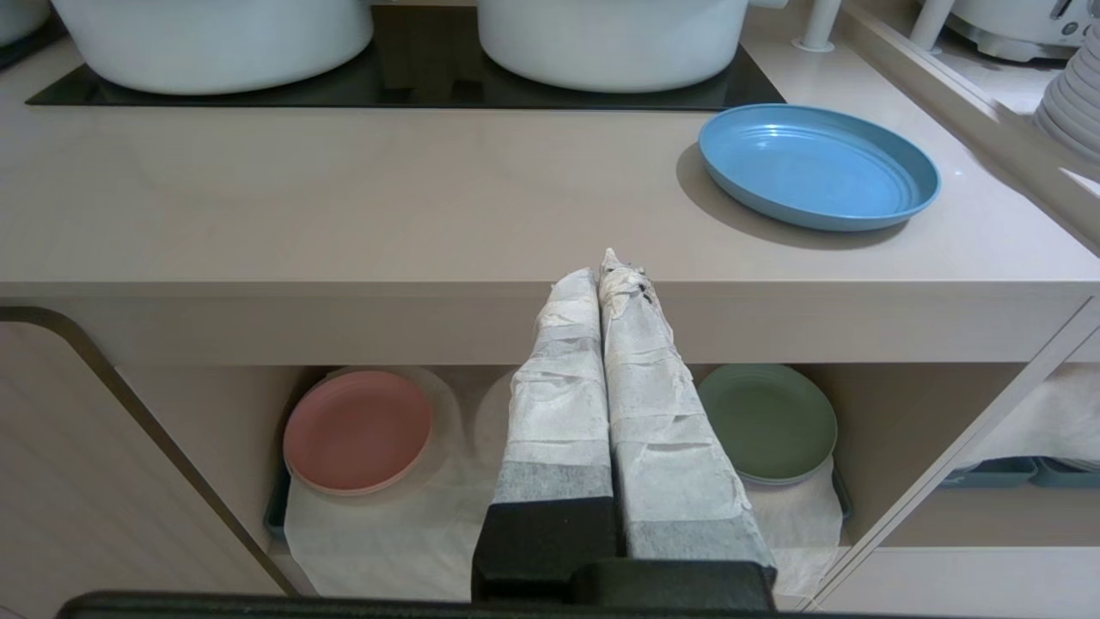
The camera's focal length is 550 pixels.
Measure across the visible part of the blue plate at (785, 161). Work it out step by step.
Physical span ≈ 19.1 cm
Opposite edges: (699, 141), (935, 196)
Apparent span = √((935 - 699)² + (196 - 141)²) = 242 px
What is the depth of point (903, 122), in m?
0.559
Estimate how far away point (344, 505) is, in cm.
69.1
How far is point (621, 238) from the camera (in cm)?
41.1
